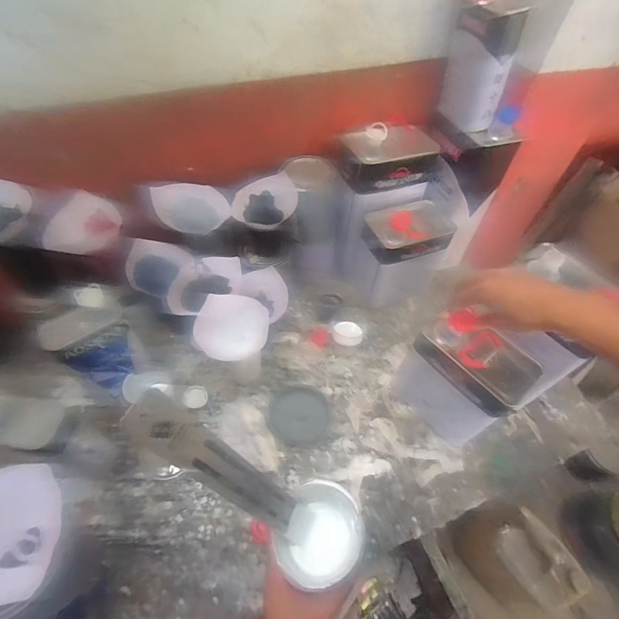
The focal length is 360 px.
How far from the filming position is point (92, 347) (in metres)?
0.549

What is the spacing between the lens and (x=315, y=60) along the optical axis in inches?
23.17

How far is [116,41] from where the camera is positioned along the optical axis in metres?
0.488

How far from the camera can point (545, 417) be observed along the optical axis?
688 millimetres

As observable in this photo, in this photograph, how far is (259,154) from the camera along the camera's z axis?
680 mm

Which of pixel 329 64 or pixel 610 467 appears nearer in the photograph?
pixel 329 64

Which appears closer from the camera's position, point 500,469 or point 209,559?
point 209,559

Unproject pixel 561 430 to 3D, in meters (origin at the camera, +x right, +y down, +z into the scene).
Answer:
(0.470, 0.226, 0.677)

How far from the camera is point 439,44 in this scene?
639mm

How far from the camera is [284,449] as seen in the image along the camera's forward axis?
0.609m

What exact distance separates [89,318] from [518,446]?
747 millimetres

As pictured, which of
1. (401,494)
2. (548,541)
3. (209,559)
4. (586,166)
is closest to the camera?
(209,559)

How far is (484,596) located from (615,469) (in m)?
0.630

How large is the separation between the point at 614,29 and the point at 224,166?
729 mm

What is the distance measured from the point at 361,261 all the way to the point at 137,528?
613mm

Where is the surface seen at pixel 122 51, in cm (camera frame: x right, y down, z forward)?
(-25.7, -35.4, 49.8)

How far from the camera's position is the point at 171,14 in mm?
483

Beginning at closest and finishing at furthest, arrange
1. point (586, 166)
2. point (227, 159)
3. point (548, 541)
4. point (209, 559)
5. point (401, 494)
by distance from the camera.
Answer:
point (209, 559), point (401, 494), point (227, 159), point (586, 166), point (548, 541)

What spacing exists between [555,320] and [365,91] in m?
0.525

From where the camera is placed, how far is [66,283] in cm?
63.7

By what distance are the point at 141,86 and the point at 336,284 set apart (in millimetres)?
489

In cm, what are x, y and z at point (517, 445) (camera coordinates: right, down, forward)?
(37.4, 24.5, 65.4)

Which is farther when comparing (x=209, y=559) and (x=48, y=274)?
(x=48, y=274)
